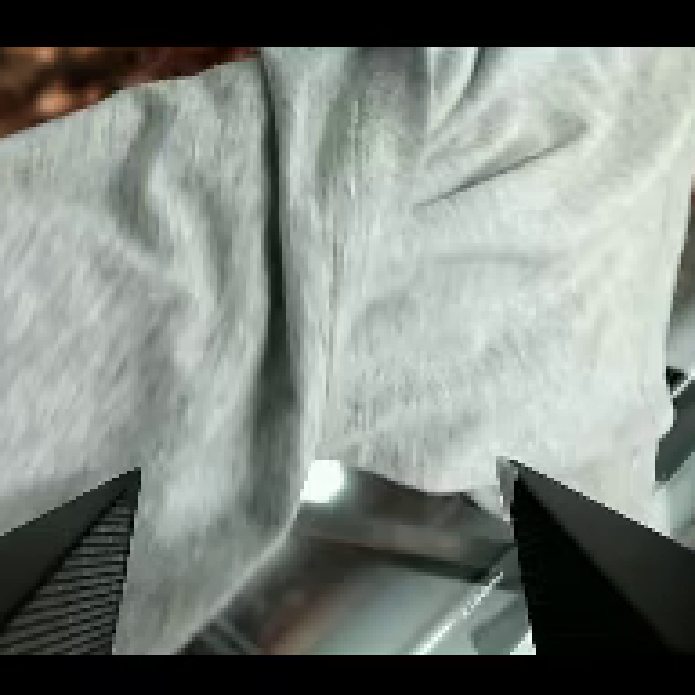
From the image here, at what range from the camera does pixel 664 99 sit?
36.4 cm

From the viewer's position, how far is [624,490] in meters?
0.43

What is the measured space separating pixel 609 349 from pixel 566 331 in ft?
0.12

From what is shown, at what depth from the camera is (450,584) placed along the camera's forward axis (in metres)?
0.36

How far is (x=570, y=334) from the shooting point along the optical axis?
0.36 metres

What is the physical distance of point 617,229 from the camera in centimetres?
36.8

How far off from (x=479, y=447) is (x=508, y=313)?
0.05 meters

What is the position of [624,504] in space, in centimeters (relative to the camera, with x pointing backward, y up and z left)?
(-42.9, -7.7, -13.5)

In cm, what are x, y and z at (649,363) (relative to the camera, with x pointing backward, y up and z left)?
(-41.7, -0.8, -14.3)

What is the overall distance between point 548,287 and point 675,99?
0.10 metres

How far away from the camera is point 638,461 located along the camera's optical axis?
430 millimetres

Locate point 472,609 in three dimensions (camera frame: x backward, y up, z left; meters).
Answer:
(-0.376, -0.114, -0.054)

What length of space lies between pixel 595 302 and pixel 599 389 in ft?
0.14

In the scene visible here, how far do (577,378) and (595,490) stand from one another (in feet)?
0.24

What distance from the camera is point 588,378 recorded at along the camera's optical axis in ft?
1.25

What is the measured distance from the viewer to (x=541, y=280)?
0.34m

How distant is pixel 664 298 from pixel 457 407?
0.486 ft

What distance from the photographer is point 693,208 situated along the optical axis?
0.41m
